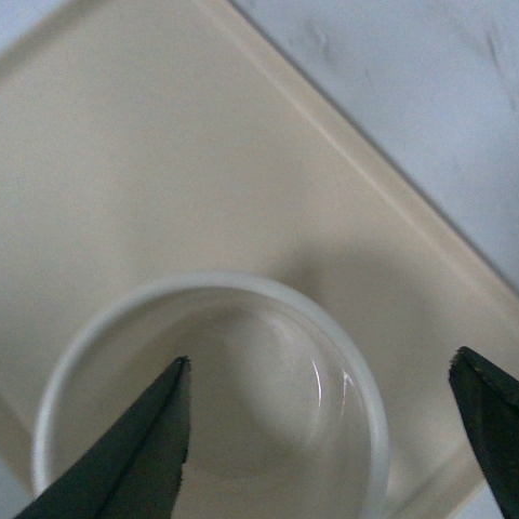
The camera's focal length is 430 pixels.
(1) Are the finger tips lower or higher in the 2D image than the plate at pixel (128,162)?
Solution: The finger tips are lower in the 2D image.
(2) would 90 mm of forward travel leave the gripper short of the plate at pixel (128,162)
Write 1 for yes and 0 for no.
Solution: 1
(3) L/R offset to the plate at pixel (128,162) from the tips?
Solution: My estimate is 0.082 m to the left.
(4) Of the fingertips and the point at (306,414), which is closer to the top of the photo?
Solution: The fingertips are closer to the top edge than the point at (306,414).
